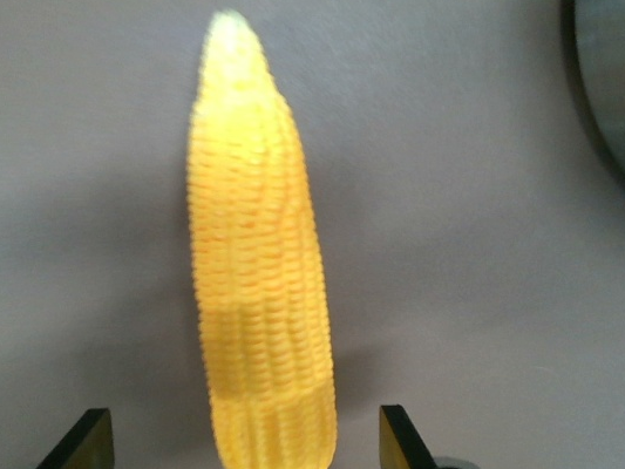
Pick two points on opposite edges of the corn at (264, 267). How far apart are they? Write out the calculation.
Real span: about 4.8 cm
Endpoints: (192, 276), (322, 261)
Apparent span = sqrt((322 - 192)^2 + (276 - 261)^2) = 131 px
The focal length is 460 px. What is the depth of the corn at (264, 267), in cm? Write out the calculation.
Distance from the camera = focal length * real span / apparent span = 460 * 4.8 / 131 = 16.9 cm
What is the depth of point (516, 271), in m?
0.20
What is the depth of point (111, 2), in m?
0.16
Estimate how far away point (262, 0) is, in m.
0.17
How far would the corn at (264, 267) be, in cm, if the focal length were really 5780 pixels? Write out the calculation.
Distance from the camera = focal length * real span / apparent span = 5780 * 4.8 / 131 = 211.8 cm
